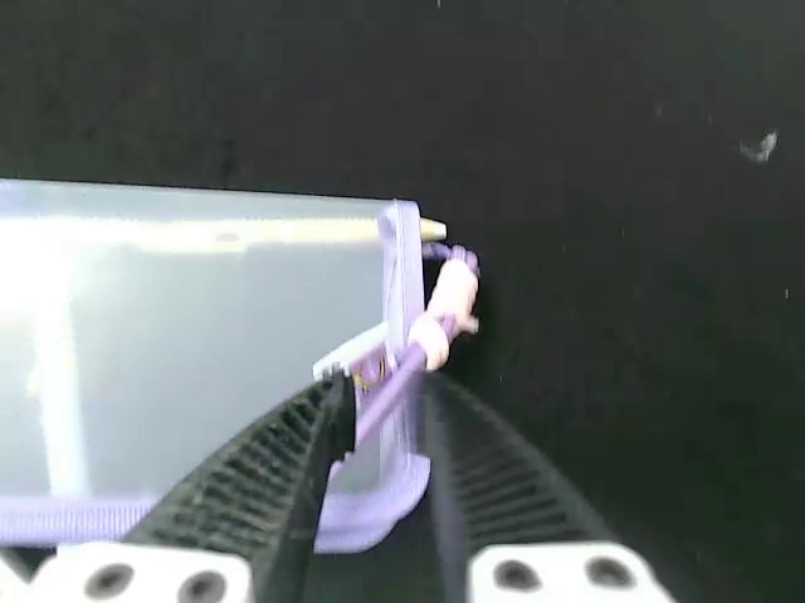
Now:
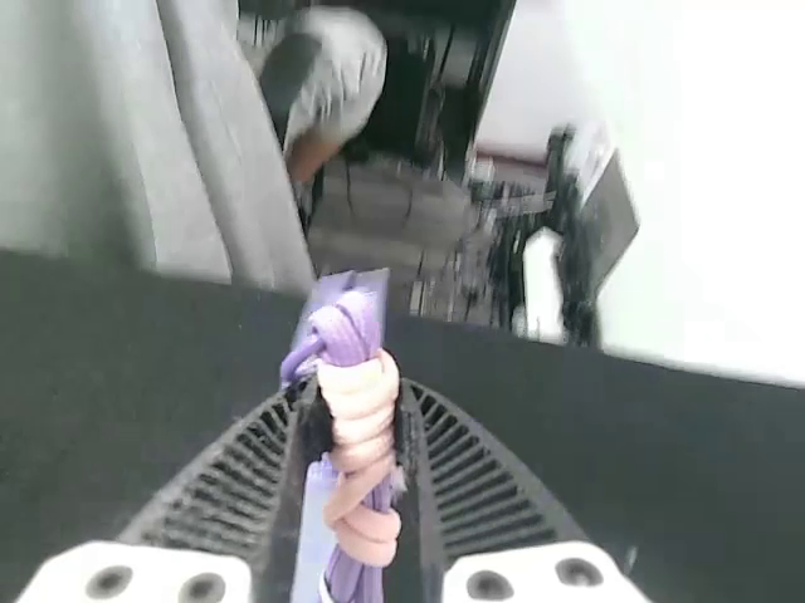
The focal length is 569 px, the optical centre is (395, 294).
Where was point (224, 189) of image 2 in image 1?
out of view
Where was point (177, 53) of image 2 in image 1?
out of view
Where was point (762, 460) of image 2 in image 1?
out of view
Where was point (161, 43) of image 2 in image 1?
out of view
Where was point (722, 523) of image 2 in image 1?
out of view
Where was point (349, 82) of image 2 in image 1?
out of view
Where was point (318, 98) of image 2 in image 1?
out of view
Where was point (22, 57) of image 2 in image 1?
out of view
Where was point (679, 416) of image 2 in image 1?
out of view
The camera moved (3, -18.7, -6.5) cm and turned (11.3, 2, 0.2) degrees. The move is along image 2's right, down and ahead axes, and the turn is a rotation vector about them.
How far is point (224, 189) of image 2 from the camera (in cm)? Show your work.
Same point in image 1: out of view, so can't triangulate
Depth ≈ 59.0 cm
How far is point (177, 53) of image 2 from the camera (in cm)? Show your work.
Same point in image 1: out of view, so can't triangulate
Depth ≈ 51.7 cm
